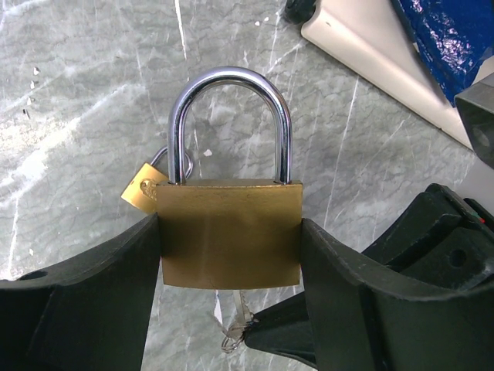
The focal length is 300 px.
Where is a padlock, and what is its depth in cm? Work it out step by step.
Position in the image: (230, 231)
Edge pixels: (229, 67), (229, 288)
Apparent span = 288 - 67 = 221 px
Physical span: about 9.9 cm
Distance = focal length * physical span / apparent span = 300 * 9.9 / 221 = 13.4 cm
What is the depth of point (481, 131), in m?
0.129
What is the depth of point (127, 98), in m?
0.220
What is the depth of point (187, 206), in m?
0.135
